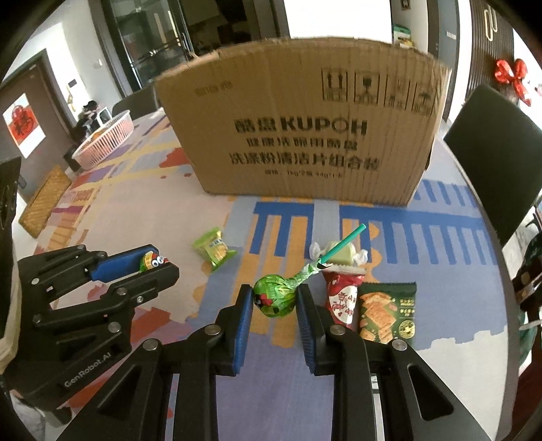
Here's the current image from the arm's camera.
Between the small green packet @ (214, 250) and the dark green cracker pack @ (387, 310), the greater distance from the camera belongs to the small green packet.
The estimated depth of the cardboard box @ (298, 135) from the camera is 155 millimetres.
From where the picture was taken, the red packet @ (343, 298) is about 130 millimetres away.
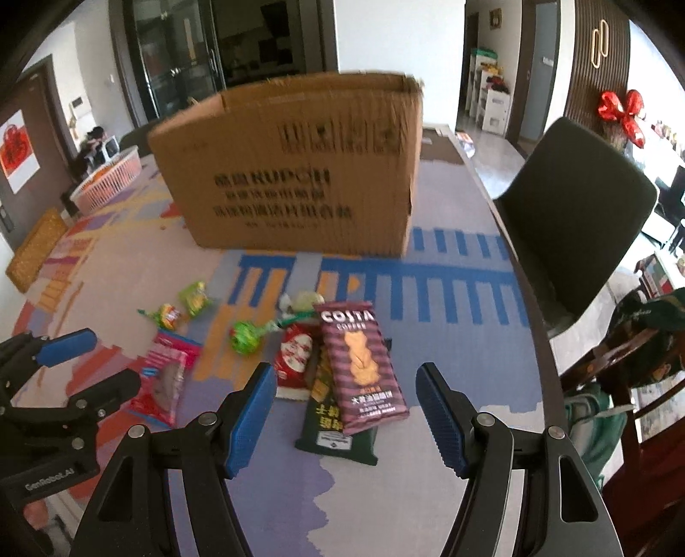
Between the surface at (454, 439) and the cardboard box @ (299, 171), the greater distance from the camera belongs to the cardboard box @ (299, 171).
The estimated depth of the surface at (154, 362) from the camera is 173 millimetres.
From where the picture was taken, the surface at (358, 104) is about 131 millimetres away.
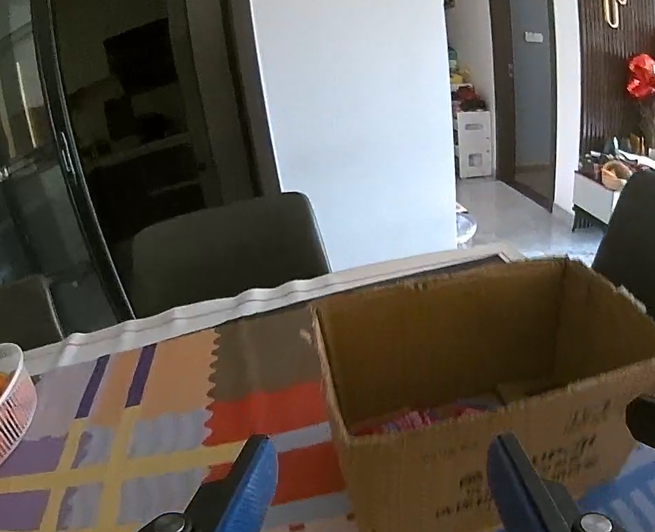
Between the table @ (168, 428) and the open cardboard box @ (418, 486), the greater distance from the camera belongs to the table.
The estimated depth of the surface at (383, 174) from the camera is 1423 millimetres.
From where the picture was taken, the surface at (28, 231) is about 1466 millimetres away.
